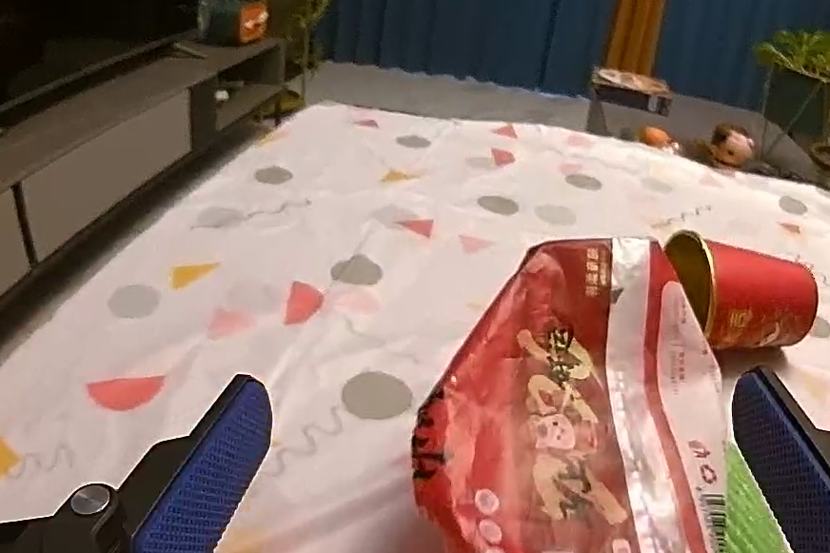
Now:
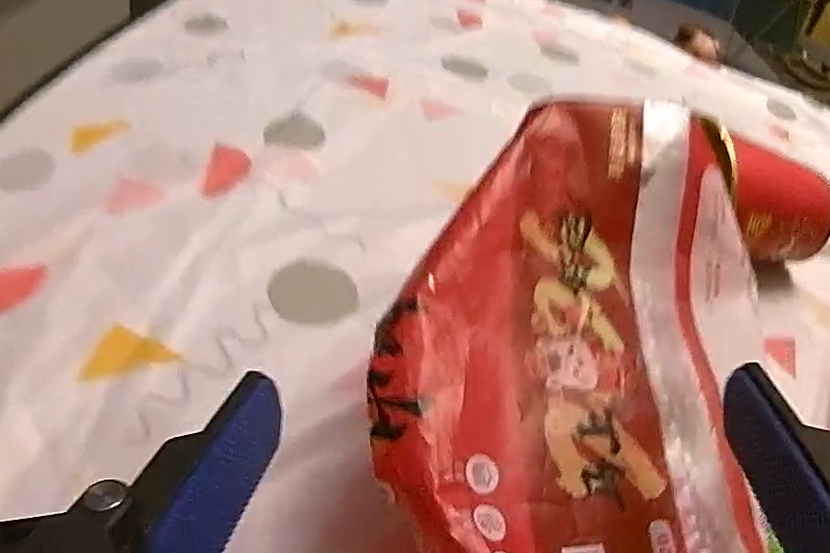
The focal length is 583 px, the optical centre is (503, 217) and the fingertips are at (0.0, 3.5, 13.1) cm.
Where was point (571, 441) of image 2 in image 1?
[553, 483]
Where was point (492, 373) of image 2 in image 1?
[496, 437]
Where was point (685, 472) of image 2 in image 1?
[644, 507]
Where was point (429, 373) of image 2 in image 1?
[452, 437]
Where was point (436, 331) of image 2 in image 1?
[457, 410]
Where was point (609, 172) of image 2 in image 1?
[586, 294]
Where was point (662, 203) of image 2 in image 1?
[630, 313]
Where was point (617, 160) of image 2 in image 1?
[592, 284]
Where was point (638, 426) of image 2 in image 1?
[606, 474]
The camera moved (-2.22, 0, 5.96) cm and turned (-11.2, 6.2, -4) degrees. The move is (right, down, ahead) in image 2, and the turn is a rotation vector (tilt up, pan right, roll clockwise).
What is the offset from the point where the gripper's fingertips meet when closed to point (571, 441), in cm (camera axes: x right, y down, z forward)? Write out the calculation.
Same point in image 1: (553, 483)
Lens distortion: significant, but it mostly cancels in the depth
Corrected for the turn = (553, 483) rotated by (11.2, -6.2, 4) degrees = (475, 355)
Disparity in x = 475 - 571 = -96 px
Pixels from centre = 475 - 503 = -28 px
Depth = (focal length × move right - pixels from centre × move ahead) / disparity = (583 × (-2.22) - (-28) × 5.96) / (-96) = (-1294.26 - (-166.88)) / (-96) = -1127.38 / (-96) = 11.7 cm
Right of the camera ≈ 1.5 cm
Down from the camera ≈ 4.8 cm
Offset = (right, down, depth) - fingertips = (1.5, 4.8, 11.7) - (0.0, 3.5, 13.1) = (1.5, 1.3, -1.4) cm
If I closed now, would that point be between the fingertips? yes
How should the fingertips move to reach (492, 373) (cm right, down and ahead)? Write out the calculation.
Same point in image 1: (496, 437)
Lens distortion: small
Corrected for the turn = (496, 437) rotated by (11.2, -6.2, 4) degrees = (424, 312)
Disparity in x = 424 - 492 = -68 px
Pixels from centre = 424 - 503 = -79 px
Depth = (focal length × move right - pixels from centre × move ahead) / disparity = (583 × (-2.22) - (-79) × 5.96) / (-68) = (-1294.26 - (-470.84)) / (-68) = -823.42 / (-68) = 12.1 cm
Right of the camera = (x - centre x) × depth / focal length = (492 - 503) × 12.1 / 583 = -0.2 cm
Down from the camera = (y - centre y) × depth / focal length = (373 - 217) × 12.1 / 583 = 3.2 cm
Offset = (right, down, depth) - fingertips = (-0.2, 3.2, 12.1) - (0.0, 3.5, 13.1) = (-0.2, -0.3, -1.0) cm
If I closed now, would that point be between the fingertips? yes
